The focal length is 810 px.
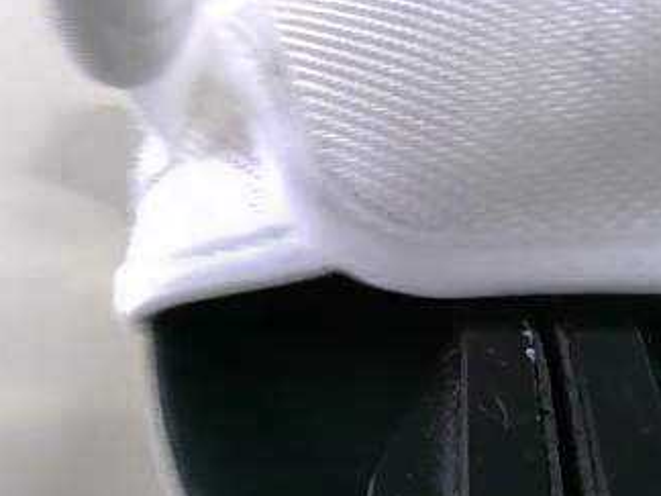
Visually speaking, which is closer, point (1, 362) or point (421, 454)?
point (421, 454)

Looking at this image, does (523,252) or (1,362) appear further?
(1,362)

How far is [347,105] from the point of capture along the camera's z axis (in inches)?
3.44

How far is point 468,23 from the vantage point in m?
0.086

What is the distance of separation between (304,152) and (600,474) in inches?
1.82

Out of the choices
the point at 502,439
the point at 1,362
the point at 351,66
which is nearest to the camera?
the point at 502,439

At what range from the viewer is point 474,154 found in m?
0.082

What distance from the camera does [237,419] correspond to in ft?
0.316

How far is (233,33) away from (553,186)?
0.045m

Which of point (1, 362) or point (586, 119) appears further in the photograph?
point (1, 362)

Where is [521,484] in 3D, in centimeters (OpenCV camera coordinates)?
(1.5, 1.8, 6.0)

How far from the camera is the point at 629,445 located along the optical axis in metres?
0.061

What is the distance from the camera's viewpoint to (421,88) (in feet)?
0.279

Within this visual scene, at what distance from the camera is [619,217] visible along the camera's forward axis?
0.253 feet

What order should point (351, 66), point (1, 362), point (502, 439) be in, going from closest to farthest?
point (502, 439) < point (351, 66) < point (1, 362)

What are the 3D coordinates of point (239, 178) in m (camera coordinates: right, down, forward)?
(-0.010, -0.008, 0.097)

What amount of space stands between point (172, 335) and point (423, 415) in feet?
0.140

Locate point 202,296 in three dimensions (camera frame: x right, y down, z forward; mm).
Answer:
(-14, 6, 97)

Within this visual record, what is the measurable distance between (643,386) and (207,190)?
58 millimetres

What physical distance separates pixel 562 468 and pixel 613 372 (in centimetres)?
1.2

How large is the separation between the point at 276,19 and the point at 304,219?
0.027m

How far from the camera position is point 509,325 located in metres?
0.077

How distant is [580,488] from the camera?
59 mm
